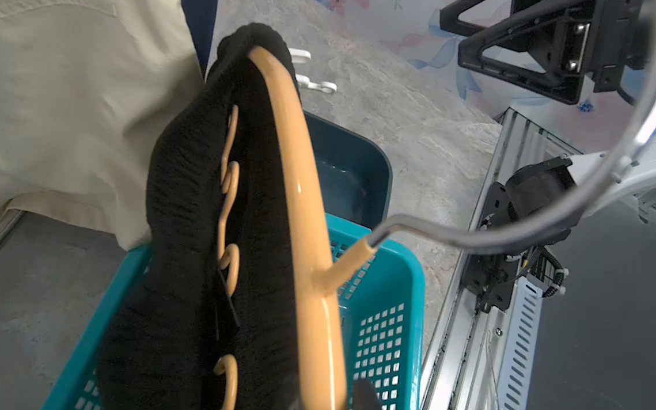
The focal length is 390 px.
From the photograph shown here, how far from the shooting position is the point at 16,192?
0.372m

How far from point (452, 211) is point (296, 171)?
0.515 meters

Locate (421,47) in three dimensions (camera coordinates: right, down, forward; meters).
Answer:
(0.190, -0.302, 0.763)

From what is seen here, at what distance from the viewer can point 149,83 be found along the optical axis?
0.236 metres

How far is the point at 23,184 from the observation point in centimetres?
35.1

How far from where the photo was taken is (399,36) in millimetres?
768

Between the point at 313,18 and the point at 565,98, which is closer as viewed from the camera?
the point at 565,98

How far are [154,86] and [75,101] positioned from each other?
0.231 feet

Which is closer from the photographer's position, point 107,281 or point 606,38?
point 606,38

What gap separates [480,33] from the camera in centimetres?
24.6

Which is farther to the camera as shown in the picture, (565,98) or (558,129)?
(558,129)

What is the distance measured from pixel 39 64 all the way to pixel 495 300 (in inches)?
21.03

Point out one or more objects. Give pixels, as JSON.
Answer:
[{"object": "orange hanger", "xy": [307, 206]}]

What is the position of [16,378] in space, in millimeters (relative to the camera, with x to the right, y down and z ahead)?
(-267, 138, 351)

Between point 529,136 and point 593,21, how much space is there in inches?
22.44

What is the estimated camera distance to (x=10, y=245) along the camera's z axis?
1.293 ft

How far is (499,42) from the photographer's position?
24.6 cm

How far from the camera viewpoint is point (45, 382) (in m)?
0.354
